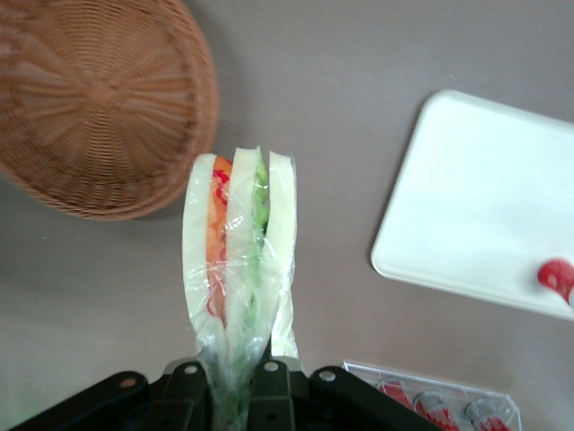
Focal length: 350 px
Which one is farther, camera-wise: pixel [499, 343] or the basket located at [100, 98]? Use a full sentence.
Comparing the basket located at [100, 98] and pixel [499, 343], the more distant object is pixel [499, 343].
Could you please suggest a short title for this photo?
Gripper above a tabletop with food
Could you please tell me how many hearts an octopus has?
An octopus has three hearts.
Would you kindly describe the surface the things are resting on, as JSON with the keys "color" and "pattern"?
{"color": "grey", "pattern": "plain"}
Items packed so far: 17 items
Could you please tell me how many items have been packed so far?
So far, 17 items have been packed.
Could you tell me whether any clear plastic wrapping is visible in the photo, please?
Yes, there is.
